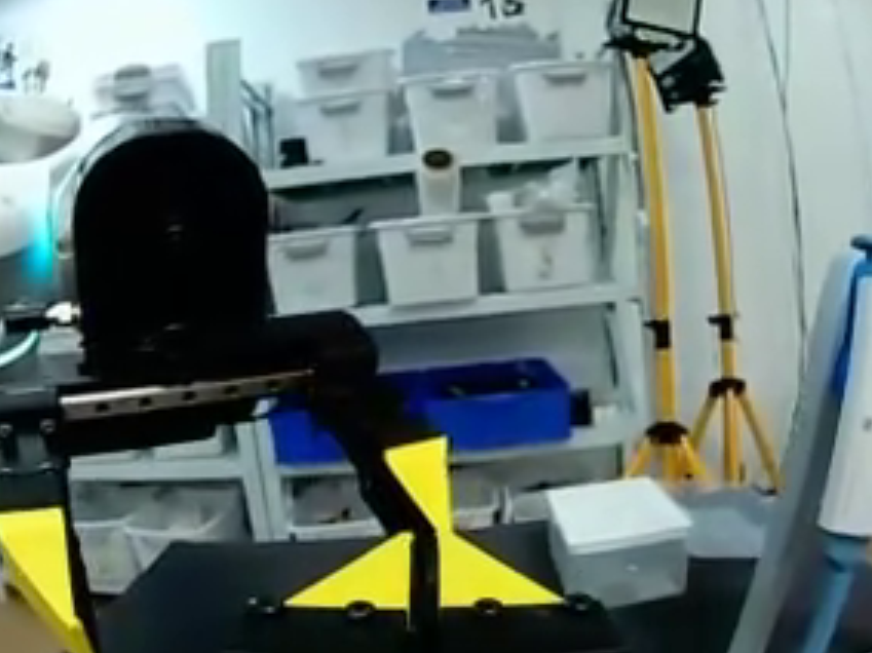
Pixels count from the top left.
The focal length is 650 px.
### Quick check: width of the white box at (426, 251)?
0.247 metres

